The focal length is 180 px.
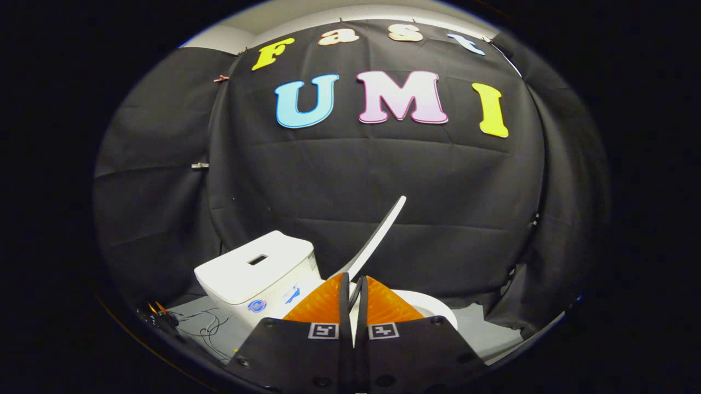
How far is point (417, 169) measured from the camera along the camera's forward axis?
0.628 m

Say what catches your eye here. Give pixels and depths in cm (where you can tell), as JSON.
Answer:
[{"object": "grey floor", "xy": [482, 334]}, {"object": "metal clip", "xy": [199, 164]}, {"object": "black cloth wall", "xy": [383, 180], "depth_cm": 67.1}, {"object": "thin white lid", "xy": [378, 238]}]

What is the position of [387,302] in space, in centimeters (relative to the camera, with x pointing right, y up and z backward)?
(2.0, -6.9, -9.3)

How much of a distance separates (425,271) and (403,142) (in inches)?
24.98

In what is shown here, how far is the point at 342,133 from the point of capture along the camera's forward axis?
664mm

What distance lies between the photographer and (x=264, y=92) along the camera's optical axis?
26.79 inches

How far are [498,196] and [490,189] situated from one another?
5.6cm

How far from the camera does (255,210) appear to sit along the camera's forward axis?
2.901 feet

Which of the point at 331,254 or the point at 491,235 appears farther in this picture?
the point at 331,254

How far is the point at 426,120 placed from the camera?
1.884 ft

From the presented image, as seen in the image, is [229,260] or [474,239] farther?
[474,239]

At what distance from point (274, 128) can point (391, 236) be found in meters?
0.779

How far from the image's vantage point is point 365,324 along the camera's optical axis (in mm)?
71

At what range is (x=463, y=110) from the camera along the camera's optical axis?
521 mm

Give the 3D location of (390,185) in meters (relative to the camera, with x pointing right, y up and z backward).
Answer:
(0.133, 0.083, -0.668)

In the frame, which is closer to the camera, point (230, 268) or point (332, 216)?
point (230, 268)

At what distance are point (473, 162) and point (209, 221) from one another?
57.38 inches

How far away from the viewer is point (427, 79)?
519 mm
